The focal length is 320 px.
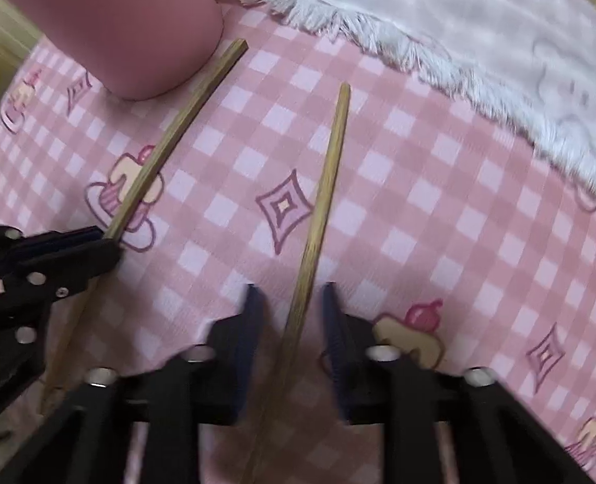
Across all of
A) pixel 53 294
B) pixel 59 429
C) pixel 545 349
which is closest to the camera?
pixel 59 429

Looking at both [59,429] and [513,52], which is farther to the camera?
[513,52]

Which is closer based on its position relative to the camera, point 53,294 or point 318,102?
point 53,294

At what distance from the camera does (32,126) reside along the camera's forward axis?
0.155 m

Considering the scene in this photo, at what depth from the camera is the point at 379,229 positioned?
12.6cm

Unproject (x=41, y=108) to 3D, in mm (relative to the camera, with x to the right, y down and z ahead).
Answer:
(-178, -87, 155)

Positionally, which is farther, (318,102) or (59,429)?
(318,102)

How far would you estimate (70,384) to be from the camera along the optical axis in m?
0.136

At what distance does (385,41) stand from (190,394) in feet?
0.524

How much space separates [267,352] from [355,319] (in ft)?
0.154

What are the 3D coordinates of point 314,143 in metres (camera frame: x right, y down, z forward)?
(0.007, -0.041, 0.132)

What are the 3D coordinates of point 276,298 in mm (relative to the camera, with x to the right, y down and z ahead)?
(-9, 23, 129)

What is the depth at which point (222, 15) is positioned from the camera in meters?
0.141

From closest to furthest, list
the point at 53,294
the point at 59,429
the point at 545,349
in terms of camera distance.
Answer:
the point at 59,429, the point at 53,294, the point at 545,349

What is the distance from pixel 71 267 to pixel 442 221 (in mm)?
151

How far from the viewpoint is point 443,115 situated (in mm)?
126

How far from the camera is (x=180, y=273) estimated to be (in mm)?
134

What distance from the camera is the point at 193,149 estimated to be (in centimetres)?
13.8

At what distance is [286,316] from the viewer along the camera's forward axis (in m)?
0.128

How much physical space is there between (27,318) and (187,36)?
133 millimetres

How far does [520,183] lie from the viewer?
0.120 meters

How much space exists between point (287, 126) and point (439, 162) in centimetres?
6.8

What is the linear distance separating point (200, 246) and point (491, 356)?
0.445 feet
